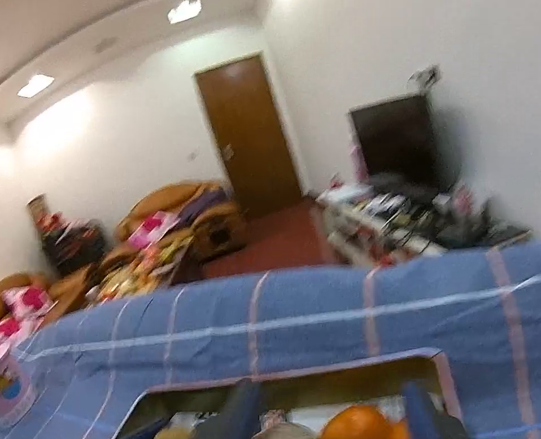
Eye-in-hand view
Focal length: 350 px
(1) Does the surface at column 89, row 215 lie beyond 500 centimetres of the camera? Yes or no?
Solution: no
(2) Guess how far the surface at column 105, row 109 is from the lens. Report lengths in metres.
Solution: 4.039
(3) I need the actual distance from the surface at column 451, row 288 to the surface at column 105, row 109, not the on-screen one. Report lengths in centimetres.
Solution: 473.5
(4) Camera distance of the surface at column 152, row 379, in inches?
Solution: 10.9
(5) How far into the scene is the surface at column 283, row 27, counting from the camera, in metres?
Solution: 3.283
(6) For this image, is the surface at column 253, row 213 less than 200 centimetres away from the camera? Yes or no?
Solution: no
